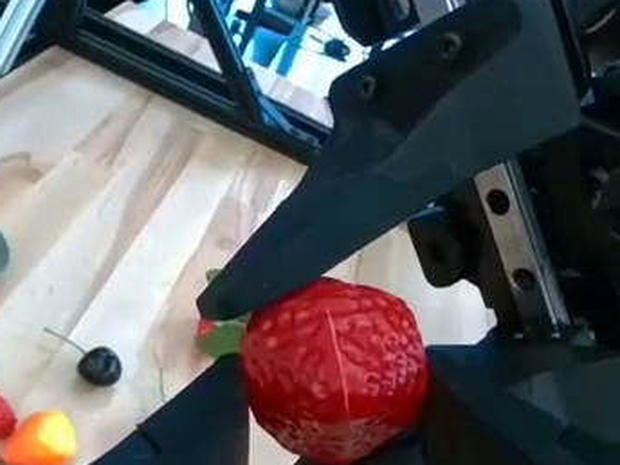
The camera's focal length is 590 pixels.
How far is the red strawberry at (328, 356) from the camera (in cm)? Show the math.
Real span ≈ 2.9 cm
Opposite edges: (296, 294), (376, 447)
Span in pixels = √((376 - 296)² + (447 - 294)²) = 173 px
Depth = focal length · real span / span in pixels = 590 · 2.9 / 173 = 9.9 cm
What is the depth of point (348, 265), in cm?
54.7
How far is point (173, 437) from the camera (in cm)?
7.3
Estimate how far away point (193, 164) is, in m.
0.564
